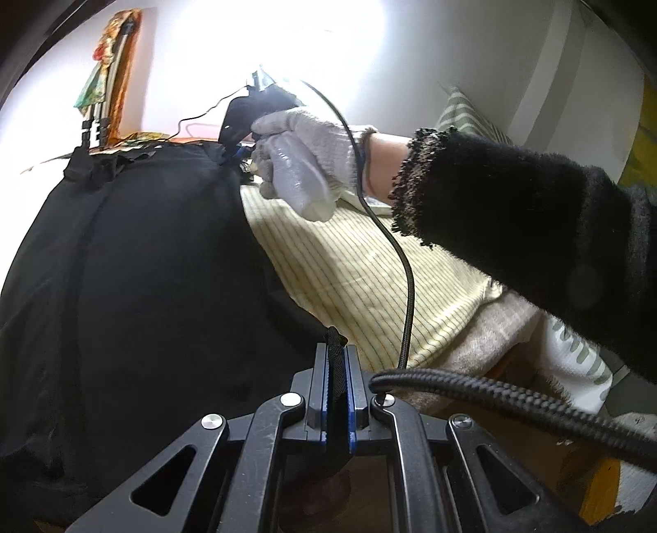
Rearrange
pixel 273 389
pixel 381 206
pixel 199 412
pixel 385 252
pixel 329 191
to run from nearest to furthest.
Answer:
pixel 199 412, pixel 273 389, pixel 329 191, pixel 385 252, pixel 381 206

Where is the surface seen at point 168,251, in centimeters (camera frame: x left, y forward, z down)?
(13.8, 18.3, -2.3)

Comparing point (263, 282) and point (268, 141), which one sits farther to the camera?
point (268, 141)

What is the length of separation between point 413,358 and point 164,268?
0.212 metres

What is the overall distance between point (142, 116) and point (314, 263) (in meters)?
0.552

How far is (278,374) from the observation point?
139 mm

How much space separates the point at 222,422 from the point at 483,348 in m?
0.270

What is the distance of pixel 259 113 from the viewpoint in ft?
0.735

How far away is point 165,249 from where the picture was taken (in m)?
0.184

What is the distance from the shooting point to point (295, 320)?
16.8 cm

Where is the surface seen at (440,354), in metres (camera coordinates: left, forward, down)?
(-0.099, 0.205, 0.069)

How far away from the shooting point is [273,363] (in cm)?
14.4

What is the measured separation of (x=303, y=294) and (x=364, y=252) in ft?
0.355

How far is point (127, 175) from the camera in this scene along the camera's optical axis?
24.8 cm

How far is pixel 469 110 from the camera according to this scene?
0.619 meters

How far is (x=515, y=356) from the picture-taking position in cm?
52.8

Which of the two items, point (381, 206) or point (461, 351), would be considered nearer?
point (461, 351)
